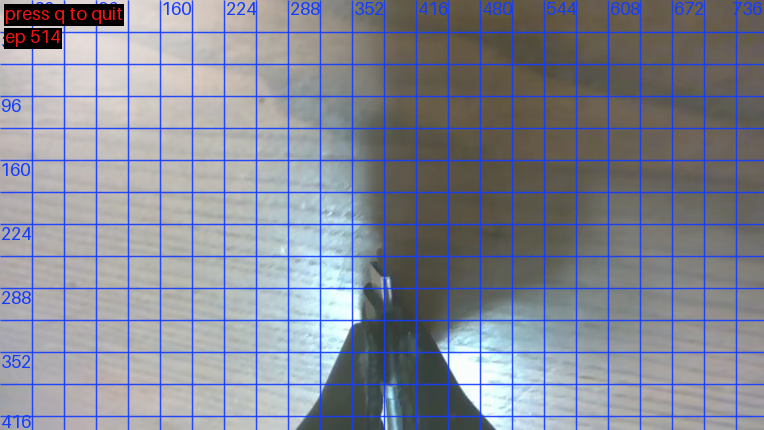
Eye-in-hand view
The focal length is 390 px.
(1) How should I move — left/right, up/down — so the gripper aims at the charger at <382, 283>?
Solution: Right: 1 mm and up: 19 mm.
